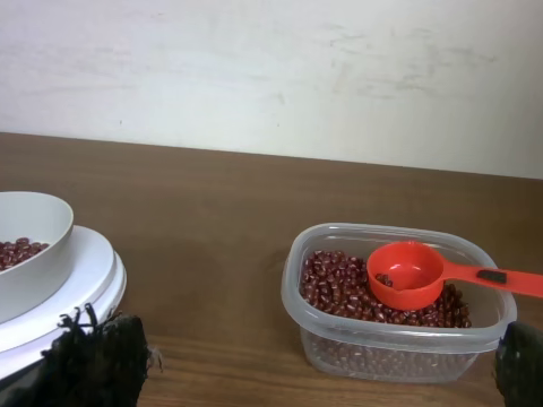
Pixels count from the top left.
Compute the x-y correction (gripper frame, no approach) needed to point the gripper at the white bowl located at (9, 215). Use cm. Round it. left: 26 centimeters, then down: 6 centimeters
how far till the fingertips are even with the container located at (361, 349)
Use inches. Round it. 4 inches
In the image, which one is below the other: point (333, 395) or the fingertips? point (333, 395)
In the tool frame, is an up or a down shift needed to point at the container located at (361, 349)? down
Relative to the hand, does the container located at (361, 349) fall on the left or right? right
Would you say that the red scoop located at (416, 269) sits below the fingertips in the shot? no
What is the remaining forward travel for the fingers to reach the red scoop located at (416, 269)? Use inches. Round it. 7 inches
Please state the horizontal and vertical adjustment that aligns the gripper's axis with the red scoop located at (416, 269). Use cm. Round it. right: 7 centimeters, then down: 10 centimeters
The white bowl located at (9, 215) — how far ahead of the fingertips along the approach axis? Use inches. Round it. 8 inches
